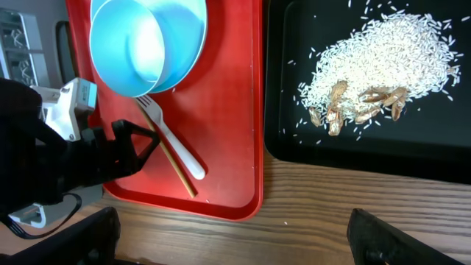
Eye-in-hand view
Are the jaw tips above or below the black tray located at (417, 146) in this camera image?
below

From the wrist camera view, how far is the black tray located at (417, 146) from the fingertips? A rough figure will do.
256 millimeters

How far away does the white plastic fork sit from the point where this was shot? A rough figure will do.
357 millimeters

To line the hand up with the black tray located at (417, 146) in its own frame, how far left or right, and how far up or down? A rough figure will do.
right 198 millimeters, down 49 millimeters

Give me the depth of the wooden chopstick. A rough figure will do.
371 millimeters

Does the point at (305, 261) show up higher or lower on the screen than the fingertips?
lower

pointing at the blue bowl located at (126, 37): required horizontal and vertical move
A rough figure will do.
left 156 millimeters, up 54 millimeters

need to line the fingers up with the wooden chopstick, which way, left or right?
left

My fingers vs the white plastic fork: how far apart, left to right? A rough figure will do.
left 127 millimeters

